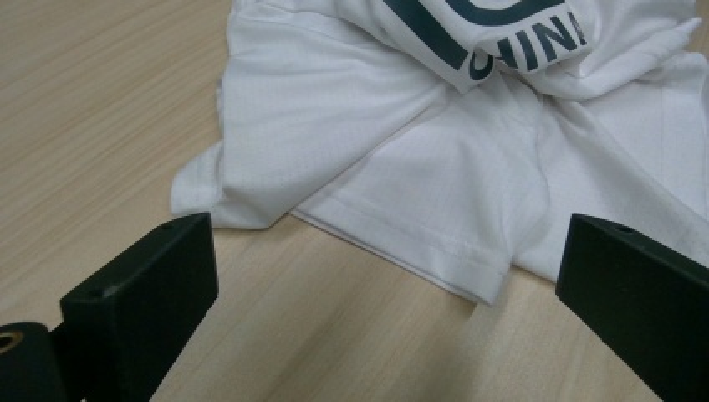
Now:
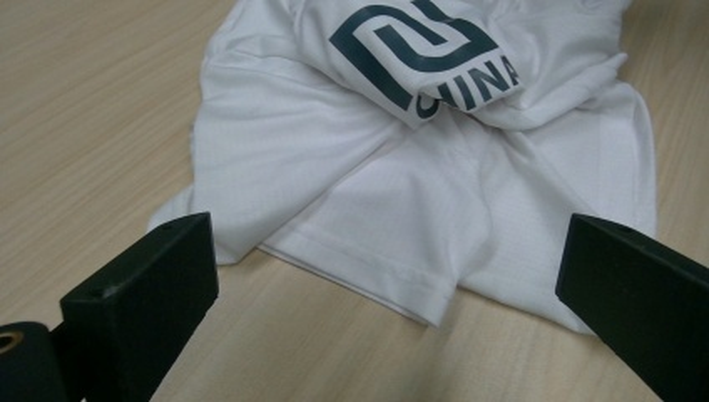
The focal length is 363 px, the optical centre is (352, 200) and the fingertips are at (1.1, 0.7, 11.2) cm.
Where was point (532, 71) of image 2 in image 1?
[594, 34]
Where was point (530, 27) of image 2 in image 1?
out of view
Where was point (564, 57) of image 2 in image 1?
[631, 20]
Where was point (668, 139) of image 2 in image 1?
out of view
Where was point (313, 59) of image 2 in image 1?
[353, 13]
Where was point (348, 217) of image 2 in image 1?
[389, 184]
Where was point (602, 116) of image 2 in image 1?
[666, 89]
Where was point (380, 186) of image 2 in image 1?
[425, 152]
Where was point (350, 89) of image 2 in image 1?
[393, 47]
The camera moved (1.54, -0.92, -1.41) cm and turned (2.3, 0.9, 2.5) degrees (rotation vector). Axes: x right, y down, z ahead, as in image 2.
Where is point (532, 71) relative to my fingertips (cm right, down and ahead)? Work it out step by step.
Same point in image 1: (594, 34)
Lens distortion: small
Corrected for the turn = (594, 34) rotated by (-2.3, -0.9, -2.5) degrees = (575, 43)
Parallax in x = 575 - 532 = 43 px
Pixels from centre = 575 - 352 = 223 px
Depth = (focal length * move right - pixels from centre * move ahead) / parallax = (363 * 1.54 - 223 * (-1.41)) / 43 = (559.02 - (-314.43)) / 43 = 873.45 / 43 = 20.3 cm
Right of the camera = (x - centre x) * depth / focal length = (532 - 352) * 20.3 / 363 = 10.1 cm
Down from the camera = (y - centre y) * depth / focal length = (71 - 200) * 20.3 / 363 = -7.2 cm
From the fingertips = (right, down, depth) - fingertips = (10.1, -7.2, 20.3) - (1.1, 0.7, 11.2) = (9.0, -7.9, 9.1) cm
Would the fingertips close on that exact spot? no
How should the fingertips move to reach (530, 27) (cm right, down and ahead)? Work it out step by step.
Same point in image 1: out of view, so can't triangulate
Estimated depth ~ 21.2 cm
Right of the camera = (x - centre x) * depth / focal length = (530 - 352) * 21.2 / 363 = 10.4 cm
Down from the camera = (y - centre y) * depth / focal length = (27 - 200) * 21.2 / 363 = -10.1 cm
From the fingertips = (right, down, depth) - fingertips = (10.4, -10.1, 21.2) - (1.1, 0.7, 11.2) = (9.3, -10.8, 10.0) cm
Would the fingertips close on that exact spot? no
